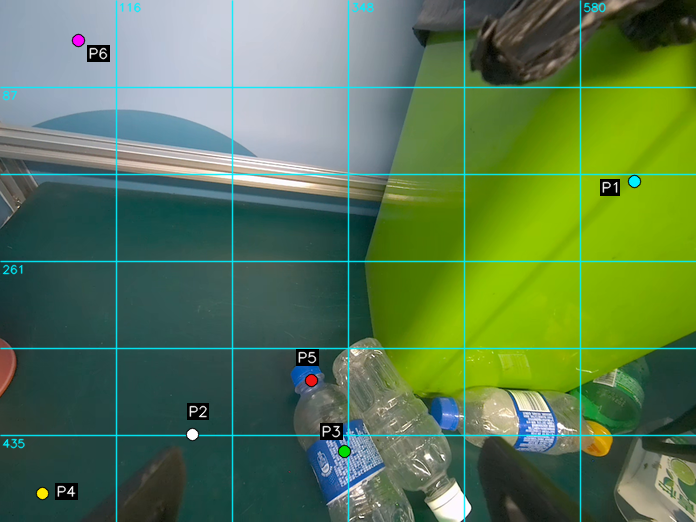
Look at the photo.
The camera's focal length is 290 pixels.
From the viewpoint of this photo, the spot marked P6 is 33.7cm away.
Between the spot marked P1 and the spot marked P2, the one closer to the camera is the spot marked P1.
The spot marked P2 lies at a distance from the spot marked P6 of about 43.5cm.
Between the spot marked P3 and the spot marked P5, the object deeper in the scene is the spot marked P5.
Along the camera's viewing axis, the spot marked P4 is 19.8cm out.
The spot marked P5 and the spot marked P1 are 25.4cm apart.
